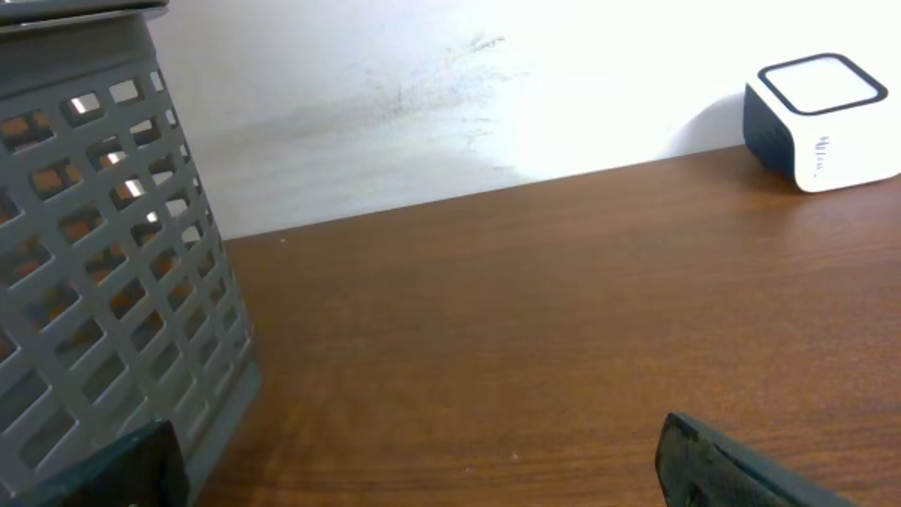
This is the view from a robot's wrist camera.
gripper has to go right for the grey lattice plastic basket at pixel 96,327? no
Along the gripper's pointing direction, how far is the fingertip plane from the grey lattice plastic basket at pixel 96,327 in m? About 0.135 meters along the axis.
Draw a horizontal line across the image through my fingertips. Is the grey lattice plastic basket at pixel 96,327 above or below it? The grey lattice plastic basket at pixel 96,327 appears above the fingertips in the image.
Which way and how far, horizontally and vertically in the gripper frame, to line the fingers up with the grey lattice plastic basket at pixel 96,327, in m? The gripper should go 0.164 meters left and 0.060 meters down.
